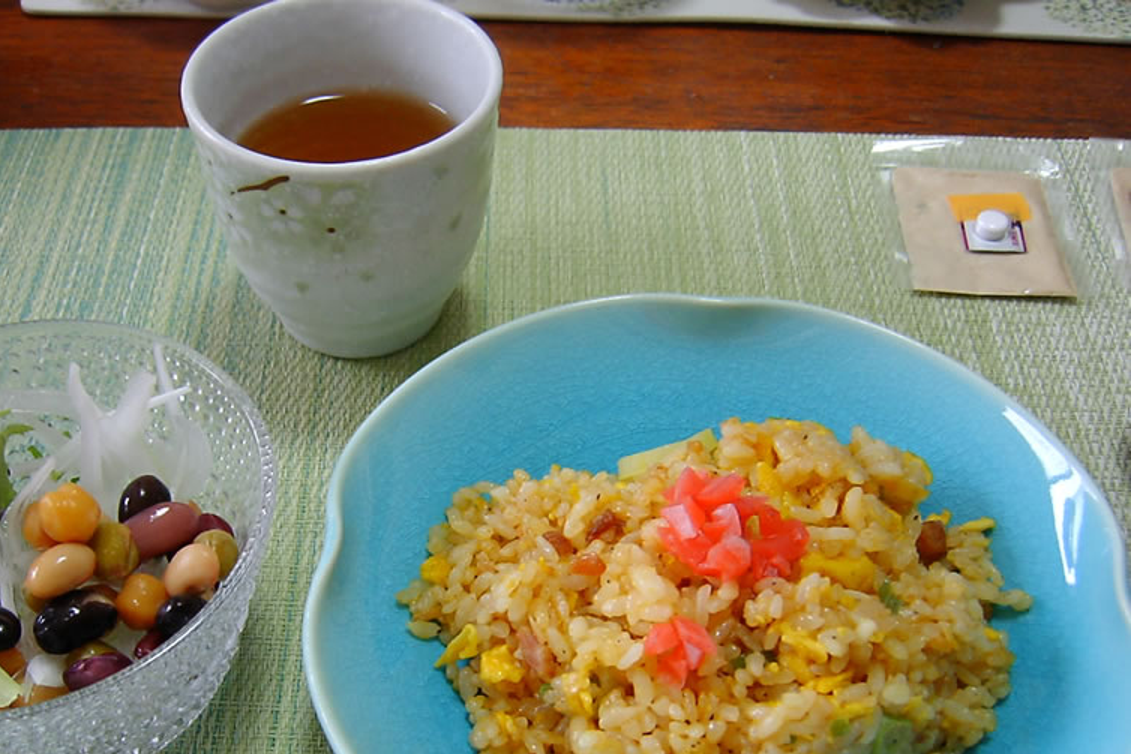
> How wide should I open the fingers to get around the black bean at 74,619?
~1.4cm
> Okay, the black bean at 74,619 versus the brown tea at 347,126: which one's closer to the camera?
The black bean
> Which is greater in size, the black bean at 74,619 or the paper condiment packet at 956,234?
The paper condiment packet
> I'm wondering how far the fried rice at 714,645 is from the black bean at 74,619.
~15.5cm
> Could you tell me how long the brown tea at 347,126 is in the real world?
~6.6cm
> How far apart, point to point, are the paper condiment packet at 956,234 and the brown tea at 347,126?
~21.3cm
